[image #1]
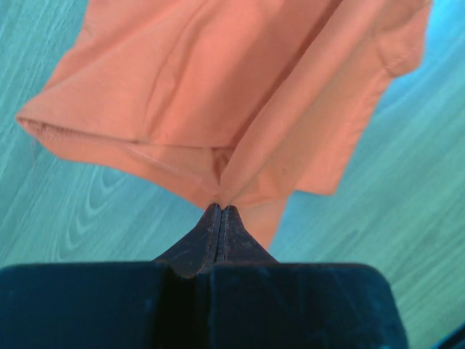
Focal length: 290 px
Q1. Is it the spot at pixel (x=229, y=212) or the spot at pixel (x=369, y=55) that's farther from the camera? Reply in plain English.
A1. Of the spot at pixel (x=229, y=212) and the spot at pixel (x=369, y=55), the more remote from the camera is the spot at pixel (x=369, y=55).

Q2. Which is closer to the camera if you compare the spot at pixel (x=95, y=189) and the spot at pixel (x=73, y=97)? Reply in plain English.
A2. Checking the spot at pixel (x=95, y=189) against the spot at pixel (x=73, y=97), the one with less depth is the spot at pixel (x=73, y=97).

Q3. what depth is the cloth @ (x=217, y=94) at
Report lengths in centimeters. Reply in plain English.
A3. In camera coordinates, the cloth @ (x=217, y=94) has a depth of 21.7 cm.

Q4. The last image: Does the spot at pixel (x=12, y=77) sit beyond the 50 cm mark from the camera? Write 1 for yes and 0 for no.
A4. 0

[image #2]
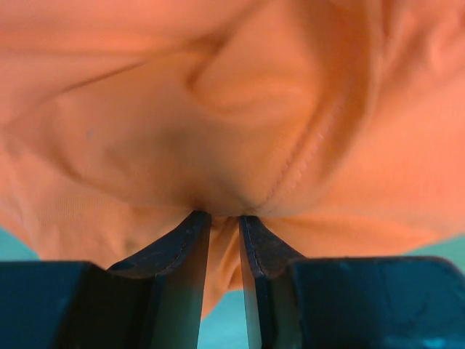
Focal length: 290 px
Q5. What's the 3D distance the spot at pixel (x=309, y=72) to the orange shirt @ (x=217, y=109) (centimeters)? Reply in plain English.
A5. A straight line from the spot at pixel (x=309, y=72) to the orange shirt @ (x=217, y=109) would be 4.1 cm long.

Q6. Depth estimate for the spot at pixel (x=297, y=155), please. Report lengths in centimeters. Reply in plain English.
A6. The depth of the spot at pixel (x=297, y=155) is 13.2 cm.

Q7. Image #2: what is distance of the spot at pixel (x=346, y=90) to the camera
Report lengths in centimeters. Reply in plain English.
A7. The estimated depth of the spot at pixel (x=346, y=90) from the camera is 12.2 cm.

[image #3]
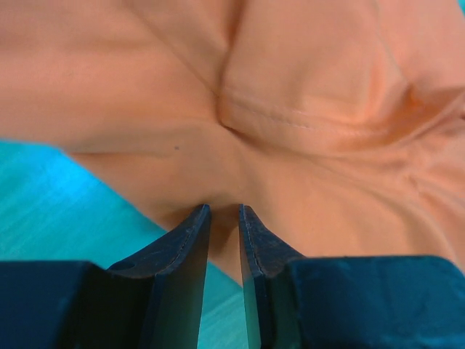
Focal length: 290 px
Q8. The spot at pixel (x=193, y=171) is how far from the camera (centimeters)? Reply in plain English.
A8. The spot at pixel (x=193, y=171) is at a depth of 14.7 cm.

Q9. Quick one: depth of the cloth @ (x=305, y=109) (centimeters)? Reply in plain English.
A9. The camera sees the cloth @ (x=305, y=109) at a depth of 14.8 cm.

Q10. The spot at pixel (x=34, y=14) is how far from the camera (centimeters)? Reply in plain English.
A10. The spot at pixel (x=34, y=14) lies at roughly 11.5 cm from the camera.

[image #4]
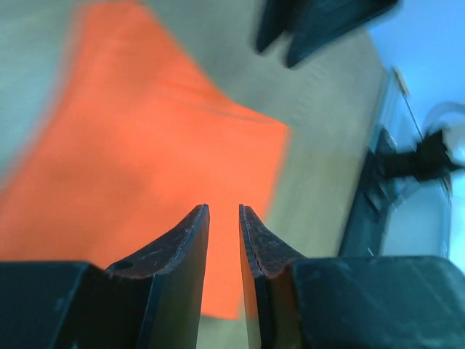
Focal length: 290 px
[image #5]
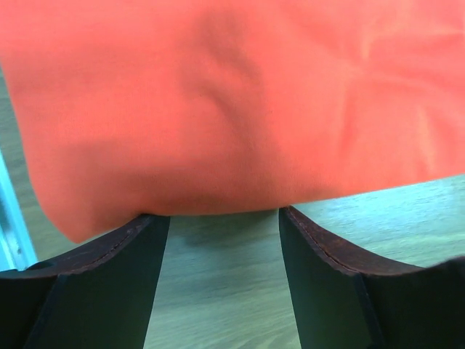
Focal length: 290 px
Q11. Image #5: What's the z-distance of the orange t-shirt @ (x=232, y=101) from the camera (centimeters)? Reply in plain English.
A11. The camera sees the orange t-shirt @ (x=232, y=101) at a depth of 13.4 cm.

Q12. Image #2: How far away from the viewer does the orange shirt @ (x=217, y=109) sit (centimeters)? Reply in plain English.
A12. The orange shirt @ (x=217, y=109) sits 12.1 cm from the camera.

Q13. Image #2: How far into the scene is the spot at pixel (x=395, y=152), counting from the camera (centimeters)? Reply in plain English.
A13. Seen from the camera, the spot at pixel (x=395, y=152) lies at a depth of 13.4 cm.

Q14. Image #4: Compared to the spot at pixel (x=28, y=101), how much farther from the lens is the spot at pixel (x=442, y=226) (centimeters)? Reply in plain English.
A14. The front-to-back separation from the spot at pixel (x=28, y=101) back to the spot at pixel (x=442, y=226) is 72.1 cm.

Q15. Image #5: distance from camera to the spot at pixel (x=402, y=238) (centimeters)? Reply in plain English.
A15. The z-distance from the camera to the spot at pixel (x=402, y=238) is 16.6 cm.

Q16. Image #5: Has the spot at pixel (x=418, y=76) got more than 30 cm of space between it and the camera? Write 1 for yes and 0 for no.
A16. 0

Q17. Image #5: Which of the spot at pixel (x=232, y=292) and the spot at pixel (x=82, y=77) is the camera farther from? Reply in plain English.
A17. For the spot at pixel (x=232, y=292) versus the spot at pixel (x=82, y=77), the deeper object is the spot at pixel (x=232, y=292).

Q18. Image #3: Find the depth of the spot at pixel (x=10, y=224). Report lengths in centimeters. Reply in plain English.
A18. The estimated depth of the spot at pixel (x=10, y=224) from the camera is 13.5 cm.

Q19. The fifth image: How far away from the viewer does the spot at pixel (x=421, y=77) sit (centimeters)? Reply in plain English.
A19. The estimated depth of the spot at pixel (x=421, y=77) from the camera is 14.1 cm.

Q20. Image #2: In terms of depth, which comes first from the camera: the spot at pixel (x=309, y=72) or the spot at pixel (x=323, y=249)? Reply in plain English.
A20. Comparing the spot at pixel (x=309, y=72) with the spot at pixel (x=323, y=249), the nearer to the camera is the spot at pixel (x=309, y=72).

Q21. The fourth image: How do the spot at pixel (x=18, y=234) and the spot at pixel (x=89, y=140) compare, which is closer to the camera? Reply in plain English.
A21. For the spot at pixel (x=18, y=234) versus the spot at pixel (x=89, y=140), closer to the camera is the spot at pixel (x=18, y=234).

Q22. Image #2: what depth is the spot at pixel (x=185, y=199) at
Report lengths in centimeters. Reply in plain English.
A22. The depth at the spot at pixel (x=185, y=199) is 14.3 cm.

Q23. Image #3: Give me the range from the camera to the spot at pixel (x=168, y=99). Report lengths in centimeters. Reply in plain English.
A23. Seen from the camera, the spot at pixel (x=168, y=99) lies at a depth of 13.7 cm.

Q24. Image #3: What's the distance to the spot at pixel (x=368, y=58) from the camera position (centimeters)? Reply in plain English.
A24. Along the camera's viewing axis, the spot at pixel (x=368, y=58) is 15.1 cm out.

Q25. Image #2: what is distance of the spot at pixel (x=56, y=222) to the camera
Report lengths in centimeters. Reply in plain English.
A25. Relative to the camera, the spot at pixel (x=56, y=222) sits at a depth of 14.8 cm.

